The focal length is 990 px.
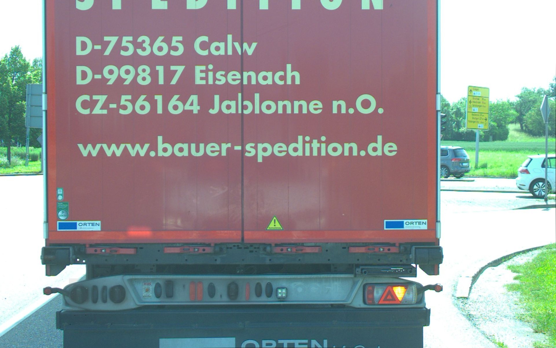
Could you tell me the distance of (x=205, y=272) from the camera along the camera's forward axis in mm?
8467

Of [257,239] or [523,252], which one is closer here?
[257,239]

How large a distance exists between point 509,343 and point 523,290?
3.08 m

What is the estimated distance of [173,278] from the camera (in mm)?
6915

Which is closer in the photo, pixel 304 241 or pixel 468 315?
pixel 304 241

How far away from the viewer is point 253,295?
6527 millimetres

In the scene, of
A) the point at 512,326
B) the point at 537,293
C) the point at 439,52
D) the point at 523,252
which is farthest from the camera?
the point at 523,252

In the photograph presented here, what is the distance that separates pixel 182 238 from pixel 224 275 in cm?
248

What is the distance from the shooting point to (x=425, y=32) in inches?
246

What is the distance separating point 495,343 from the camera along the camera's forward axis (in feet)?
27.3

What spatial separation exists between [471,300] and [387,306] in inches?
166

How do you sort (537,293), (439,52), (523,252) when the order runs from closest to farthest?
(439,52), (537,293), (523,252)

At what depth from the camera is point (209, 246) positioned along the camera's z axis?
643cm

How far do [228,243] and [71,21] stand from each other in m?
1.71

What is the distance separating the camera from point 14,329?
849 cm

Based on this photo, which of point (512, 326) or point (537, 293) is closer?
point (512, 326)

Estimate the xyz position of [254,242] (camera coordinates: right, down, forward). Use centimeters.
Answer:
(-14, 45, 630)

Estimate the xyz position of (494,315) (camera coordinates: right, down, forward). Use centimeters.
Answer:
(216, 143, 982)

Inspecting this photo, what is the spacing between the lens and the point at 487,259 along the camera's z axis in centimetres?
1433

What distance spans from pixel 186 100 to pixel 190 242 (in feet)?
2.92

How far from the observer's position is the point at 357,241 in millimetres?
6330

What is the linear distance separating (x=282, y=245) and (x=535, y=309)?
4676mm

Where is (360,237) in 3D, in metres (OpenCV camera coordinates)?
(0.54, 0.42, 6.30)
